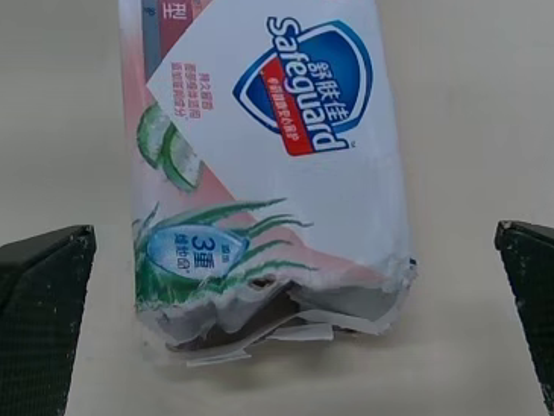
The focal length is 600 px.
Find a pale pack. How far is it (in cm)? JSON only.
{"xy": [272, 223], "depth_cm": 10.8}
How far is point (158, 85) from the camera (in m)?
0.12
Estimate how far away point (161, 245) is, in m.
0.11
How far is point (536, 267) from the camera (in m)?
0.09
